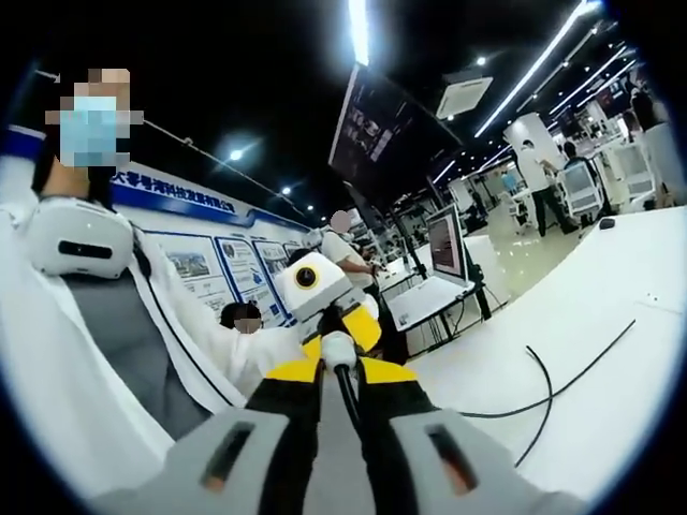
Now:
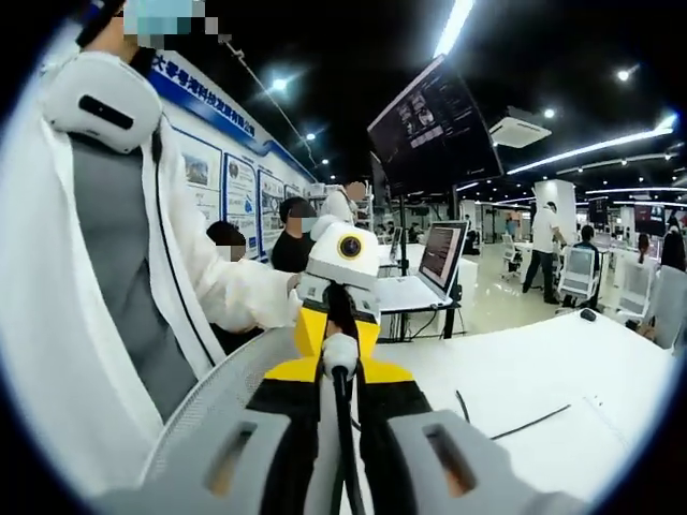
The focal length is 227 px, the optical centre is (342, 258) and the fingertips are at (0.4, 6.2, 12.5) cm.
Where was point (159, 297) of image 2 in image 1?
[194, 392]
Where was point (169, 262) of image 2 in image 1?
[190, 358]
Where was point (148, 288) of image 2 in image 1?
[181, 386]
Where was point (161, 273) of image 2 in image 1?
[187, 370]
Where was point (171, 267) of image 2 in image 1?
[193, 362]
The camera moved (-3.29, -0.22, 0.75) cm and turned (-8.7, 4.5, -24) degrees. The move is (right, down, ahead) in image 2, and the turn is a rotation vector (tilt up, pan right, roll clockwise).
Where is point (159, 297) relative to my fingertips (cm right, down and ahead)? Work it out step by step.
Match in image 1: (194, 392)
Lens distortion: too large to triangulate
Depth: about 18.8 cm
Right of the camera: about -20.3 cm
Down from the camera: about 4.4 cm
Offset = (right, down, depth) - fingertips = (-20.3, 4.4, 18.8) - (0.4, 6.2, 12.5) = (-20.7, -1.8, 6.3) cm
Between the fingers? no
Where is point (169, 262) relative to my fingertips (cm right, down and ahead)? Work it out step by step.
Match in image 1: (190, 358)
Lens distortion: too large to triangulate
Depth: about 21.8 cm
Right of the camera: about -21.2 cm
Down from the camera: about 0.5 cm
Offset = (right, down, depth) - fingertips = (-21.2, 0.5, 21.8) - (0.4, 6.2, 12.5) = (-21.6, -5.7, 9.3) cm
Between the fingers? no
